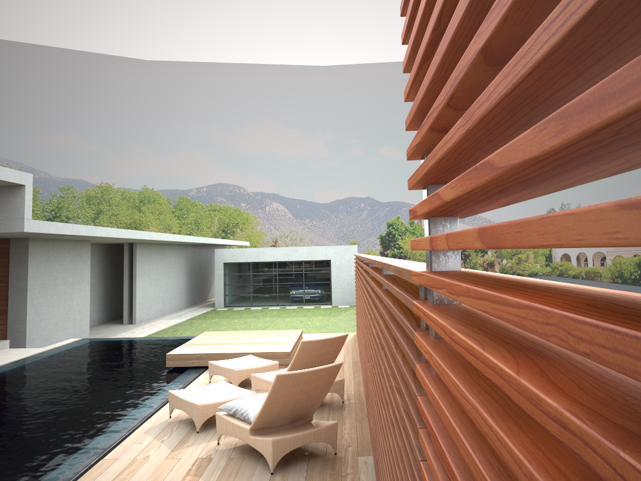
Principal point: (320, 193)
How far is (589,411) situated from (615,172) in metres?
0.30

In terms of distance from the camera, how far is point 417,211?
1381mm

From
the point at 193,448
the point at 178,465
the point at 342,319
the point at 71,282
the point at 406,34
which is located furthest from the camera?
the point at 342,319

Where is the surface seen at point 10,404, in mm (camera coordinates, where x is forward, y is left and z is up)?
(6954, 3891, -2649)

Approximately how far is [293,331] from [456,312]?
1013 cm

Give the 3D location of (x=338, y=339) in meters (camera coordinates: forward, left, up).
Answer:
(6.51, -0.21, -1.71)

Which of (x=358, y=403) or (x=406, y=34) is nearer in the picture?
(x=406, y=34)

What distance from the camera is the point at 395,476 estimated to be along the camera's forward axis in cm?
246

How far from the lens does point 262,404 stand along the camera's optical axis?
5.08m

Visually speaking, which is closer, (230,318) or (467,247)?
(467,247)

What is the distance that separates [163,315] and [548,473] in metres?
24.0

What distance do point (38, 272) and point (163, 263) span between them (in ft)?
31.6

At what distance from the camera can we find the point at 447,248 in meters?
1.00

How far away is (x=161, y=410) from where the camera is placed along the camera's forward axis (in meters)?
6.50

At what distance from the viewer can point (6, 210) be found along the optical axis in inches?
427

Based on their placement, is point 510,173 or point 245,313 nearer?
point 510,173

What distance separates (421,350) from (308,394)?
3748 millimetres

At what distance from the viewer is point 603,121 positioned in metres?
0.39

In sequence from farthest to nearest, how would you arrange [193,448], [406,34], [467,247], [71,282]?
[71,282] > [193,448] > [406,34] > [467,247]

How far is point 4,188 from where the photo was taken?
10.9 metres

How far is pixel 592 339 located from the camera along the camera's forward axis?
42 cm

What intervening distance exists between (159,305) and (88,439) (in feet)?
58.8

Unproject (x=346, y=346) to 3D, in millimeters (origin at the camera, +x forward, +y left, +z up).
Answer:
(10526, -494, -2902)
